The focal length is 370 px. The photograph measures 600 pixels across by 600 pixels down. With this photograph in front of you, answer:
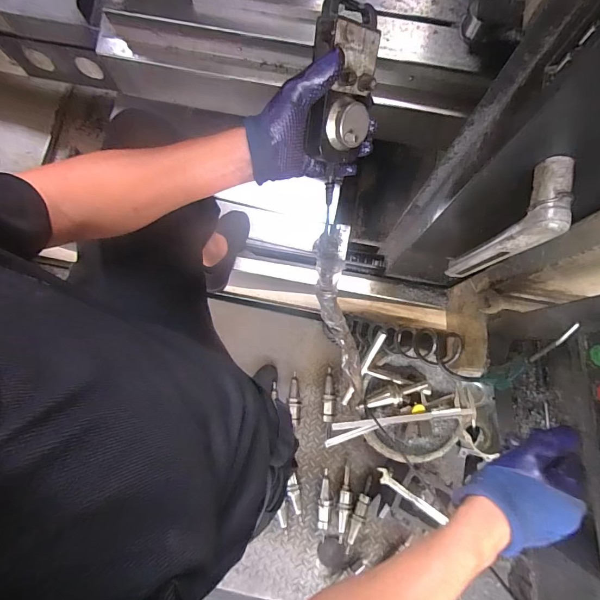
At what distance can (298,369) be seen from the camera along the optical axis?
1364 mm

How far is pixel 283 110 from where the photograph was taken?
1.251 ft

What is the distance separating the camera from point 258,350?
4.578ft

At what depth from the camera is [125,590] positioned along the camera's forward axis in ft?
0.615

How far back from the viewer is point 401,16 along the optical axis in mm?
934

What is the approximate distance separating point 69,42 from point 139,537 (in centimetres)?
146.3

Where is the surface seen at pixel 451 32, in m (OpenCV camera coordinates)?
(0.385, -0.678, 0.927)

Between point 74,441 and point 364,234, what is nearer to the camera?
point 74,441

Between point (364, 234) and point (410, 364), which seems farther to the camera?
point (364, 234)

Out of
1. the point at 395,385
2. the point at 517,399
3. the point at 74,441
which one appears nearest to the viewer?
the point at 74,441

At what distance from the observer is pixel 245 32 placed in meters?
0.949

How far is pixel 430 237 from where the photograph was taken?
0.697 meters

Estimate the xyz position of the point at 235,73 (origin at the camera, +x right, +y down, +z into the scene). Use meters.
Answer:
(-0.180, -0.633, 1.019)

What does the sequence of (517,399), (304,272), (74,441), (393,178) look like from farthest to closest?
(393,178) > (304,272) > (517,399) > (74,441)

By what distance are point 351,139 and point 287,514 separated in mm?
1229

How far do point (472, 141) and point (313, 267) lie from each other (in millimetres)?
500

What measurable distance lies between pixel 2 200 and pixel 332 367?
3.690 feet

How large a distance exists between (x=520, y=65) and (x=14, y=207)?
1.686 feet

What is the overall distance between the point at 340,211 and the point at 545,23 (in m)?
1.103

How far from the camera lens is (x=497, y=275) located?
0.677 m

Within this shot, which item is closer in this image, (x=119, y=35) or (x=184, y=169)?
(x=184, y=169)

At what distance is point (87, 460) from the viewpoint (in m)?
0.217

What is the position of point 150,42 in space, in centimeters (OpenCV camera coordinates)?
(-41.6, -71.5, 101.6)
